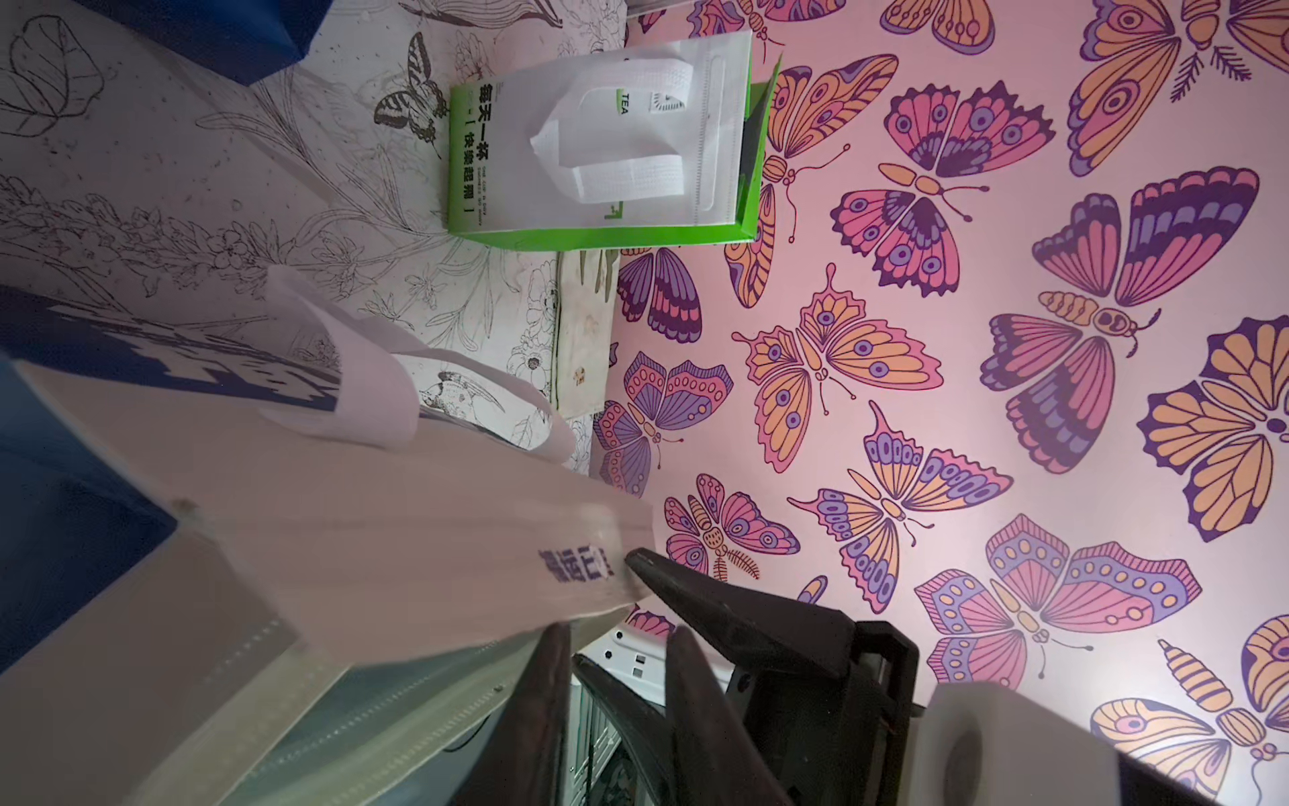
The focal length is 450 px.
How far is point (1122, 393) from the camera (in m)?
0.474
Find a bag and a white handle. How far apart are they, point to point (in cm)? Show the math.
Bag: at (606, 149), depth ≈ 33.9 cm
White handle: at (642, 177), depth ≈ 31.3 cm
Gap in the image plane ≈ 4.1 cm
Depth gap = 33.9 - 31.3 = 2.6 cm
Distance = sqrt(gap in the image plane^2 + depth gap^2) = sqrt(4.1^2 + 2.6^2) = 4.9 cm
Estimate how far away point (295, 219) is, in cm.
31.5
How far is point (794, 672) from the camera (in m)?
0.154
